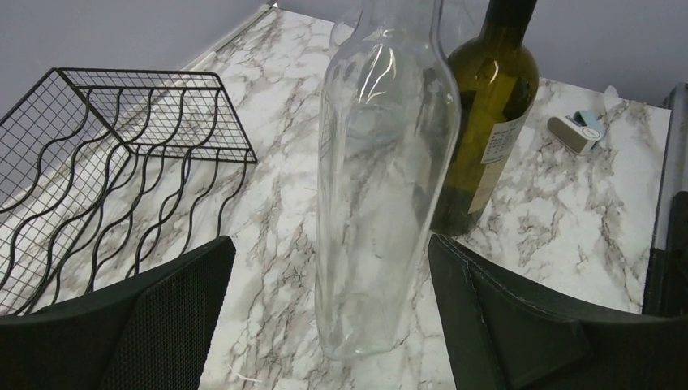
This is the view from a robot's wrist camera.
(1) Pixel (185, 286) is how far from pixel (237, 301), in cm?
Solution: 29.2 cm
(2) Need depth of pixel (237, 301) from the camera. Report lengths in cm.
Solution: 37.5 cm
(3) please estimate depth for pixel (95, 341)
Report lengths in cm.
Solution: 6.7 cm
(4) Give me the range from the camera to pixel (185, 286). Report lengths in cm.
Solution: 10.4 cm
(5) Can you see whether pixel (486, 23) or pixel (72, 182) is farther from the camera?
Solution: pixel (72, 182)
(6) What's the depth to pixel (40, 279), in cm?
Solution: 40.6 cm
